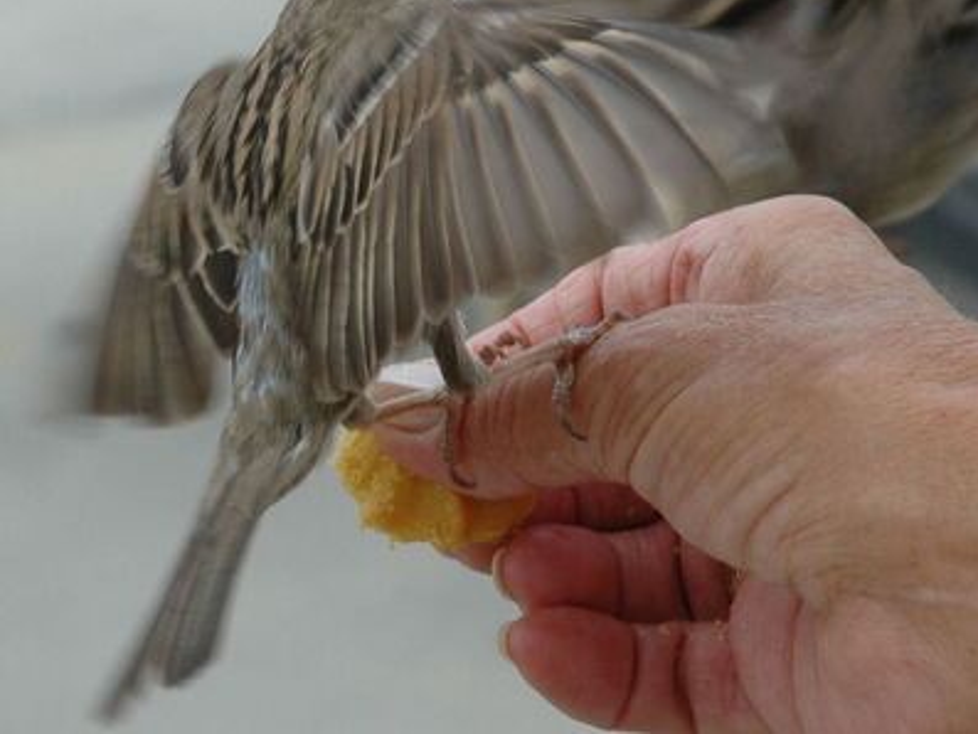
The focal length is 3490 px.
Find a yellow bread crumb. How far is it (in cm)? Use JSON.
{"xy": [417, 501], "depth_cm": 58.0}
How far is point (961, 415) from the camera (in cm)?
48.0
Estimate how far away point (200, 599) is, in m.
0.513
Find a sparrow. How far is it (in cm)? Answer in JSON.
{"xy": [390, 205], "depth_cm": 52.8}
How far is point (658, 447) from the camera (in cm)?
52.4
